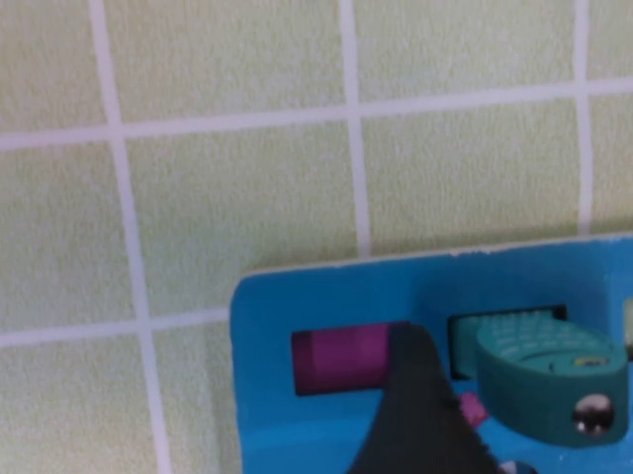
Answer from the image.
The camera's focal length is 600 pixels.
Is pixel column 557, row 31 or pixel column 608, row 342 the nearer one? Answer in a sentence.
Weighing pixel column 557, row 31 against pixel column 608, row 342 for camera distance, the nearer is pixel column 608, row 342.
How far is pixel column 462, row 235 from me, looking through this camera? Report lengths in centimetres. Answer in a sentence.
Pixel column 462, row 235 lies at roughly 12.3 cm from the camera.
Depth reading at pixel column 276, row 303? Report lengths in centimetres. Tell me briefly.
Pixel column 276, row 303 is at a depth of 11.7 cm.
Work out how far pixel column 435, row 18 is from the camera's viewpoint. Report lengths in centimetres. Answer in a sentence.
From where the picture was taken, pixel column 435, row 18 is about 11.7 cm away.
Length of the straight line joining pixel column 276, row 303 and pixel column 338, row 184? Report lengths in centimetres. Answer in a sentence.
Pixel column 338, row 184 lies at a distance from pixel column 276, row 303 of about 2.7 cm.
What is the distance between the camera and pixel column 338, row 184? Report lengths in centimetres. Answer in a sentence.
The photo places pixel column 338, row 184 at a depth of 12.0 cm.
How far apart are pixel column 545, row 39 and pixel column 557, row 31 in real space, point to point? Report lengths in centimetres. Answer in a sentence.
The segment joining pixel column 545, row 39 and pixel column 557, row 31 has a length of 0.3 cm.
